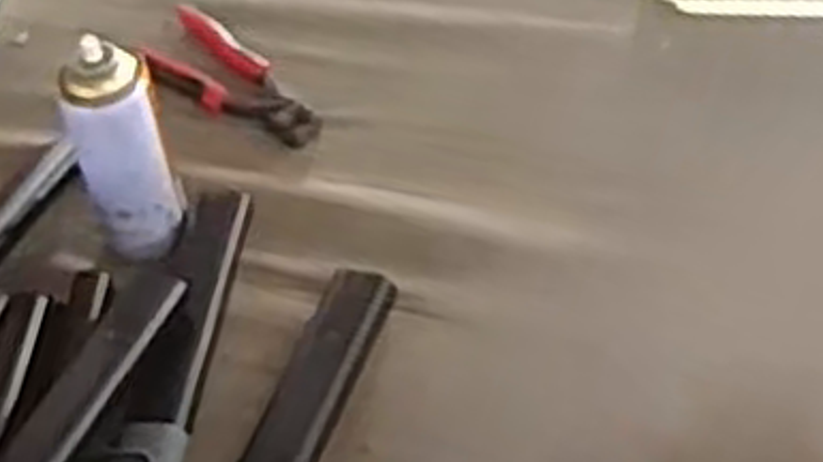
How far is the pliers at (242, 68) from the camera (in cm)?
119.1
